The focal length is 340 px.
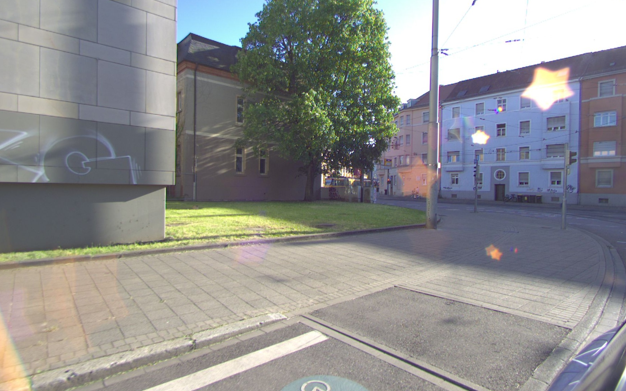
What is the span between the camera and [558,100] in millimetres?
43193

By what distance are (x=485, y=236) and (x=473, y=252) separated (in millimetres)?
2707

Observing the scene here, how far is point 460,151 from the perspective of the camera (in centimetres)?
5281

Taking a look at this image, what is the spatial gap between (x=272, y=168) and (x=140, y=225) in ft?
72.2

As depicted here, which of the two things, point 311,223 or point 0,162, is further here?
point 311,223

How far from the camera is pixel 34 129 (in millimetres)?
6639

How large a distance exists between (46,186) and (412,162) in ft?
189

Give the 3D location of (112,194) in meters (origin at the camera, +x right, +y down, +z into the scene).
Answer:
(-4.53, -0.03, 7.68)

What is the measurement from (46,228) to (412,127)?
2298 inches

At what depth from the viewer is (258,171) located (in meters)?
28.9

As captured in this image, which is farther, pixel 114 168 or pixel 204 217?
pixel 204 217

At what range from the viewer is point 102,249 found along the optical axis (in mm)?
6764

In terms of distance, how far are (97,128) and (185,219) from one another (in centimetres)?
537

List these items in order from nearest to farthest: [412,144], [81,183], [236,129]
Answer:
1. [81,183]
2. [236,129]
3. [412,144]

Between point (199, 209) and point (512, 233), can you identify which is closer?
point (512, 233)

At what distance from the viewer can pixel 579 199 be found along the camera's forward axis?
1662 inches

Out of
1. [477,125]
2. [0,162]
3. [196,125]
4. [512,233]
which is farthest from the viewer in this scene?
[477,125]

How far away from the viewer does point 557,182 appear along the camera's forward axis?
49071 mm

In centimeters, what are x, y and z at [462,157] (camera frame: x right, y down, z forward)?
(2272, -562, 5235)

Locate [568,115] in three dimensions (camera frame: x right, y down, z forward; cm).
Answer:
(3146, -951, 4259)

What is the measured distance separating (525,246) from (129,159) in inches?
402

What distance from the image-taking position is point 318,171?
2949cm

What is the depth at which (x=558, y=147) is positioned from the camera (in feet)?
143
